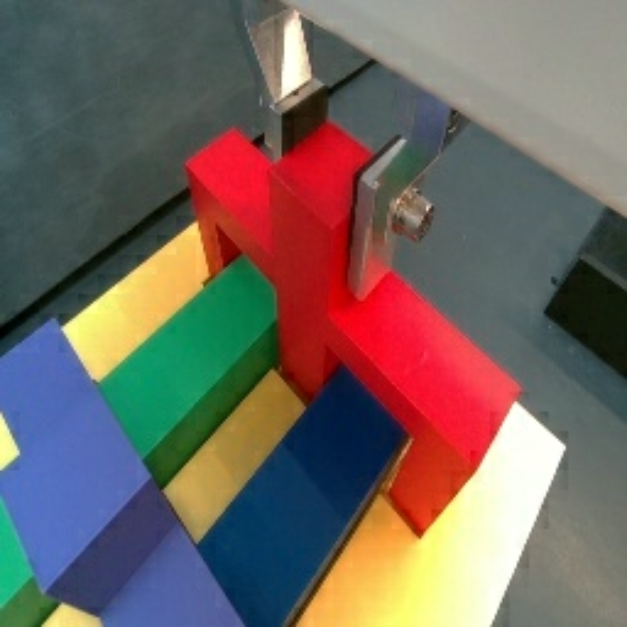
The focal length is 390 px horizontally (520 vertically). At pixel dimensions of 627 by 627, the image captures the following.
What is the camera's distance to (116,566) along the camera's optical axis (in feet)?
0.370

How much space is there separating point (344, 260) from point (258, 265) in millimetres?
52

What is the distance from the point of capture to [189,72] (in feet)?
1.098

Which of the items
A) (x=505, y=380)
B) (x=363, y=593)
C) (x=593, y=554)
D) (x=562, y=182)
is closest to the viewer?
(x=505, y=380)

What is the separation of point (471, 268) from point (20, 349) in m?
0.306

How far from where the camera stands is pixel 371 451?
158 mm

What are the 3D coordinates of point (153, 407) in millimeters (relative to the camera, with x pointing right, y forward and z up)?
(-66, 165, -30)

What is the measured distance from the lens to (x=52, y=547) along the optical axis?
0.096 meters

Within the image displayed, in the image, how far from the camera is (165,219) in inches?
13.09

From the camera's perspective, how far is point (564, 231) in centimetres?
34.3

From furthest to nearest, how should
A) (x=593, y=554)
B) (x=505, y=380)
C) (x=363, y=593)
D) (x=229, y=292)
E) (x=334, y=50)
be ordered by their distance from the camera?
(x=334, y=50), (x=593, y=554), (x=229, y=292), (x=363, y=593), (x=505, y=380)

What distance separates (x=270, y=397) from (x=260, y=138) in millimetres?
254

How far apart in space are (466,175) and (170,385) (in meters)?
0.325

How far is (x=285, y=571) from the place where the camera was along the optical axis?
137mm

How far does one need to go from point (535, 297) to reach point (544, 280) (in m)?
0.019

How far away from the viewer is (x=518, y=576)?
21.3 cm

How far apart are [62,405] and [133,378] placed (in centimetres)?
2.9

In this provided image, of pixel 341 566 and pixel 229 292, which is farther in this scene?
pixel 229 292

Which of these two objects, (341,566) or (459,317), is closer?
(341,566)

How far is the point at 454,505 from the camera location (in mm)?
177

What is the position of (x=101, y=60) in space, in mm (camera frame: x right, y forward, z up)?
(-159, 296, 150)

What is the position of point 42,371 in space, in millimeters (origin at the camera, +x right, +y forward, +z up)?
(-107, 154, -17)
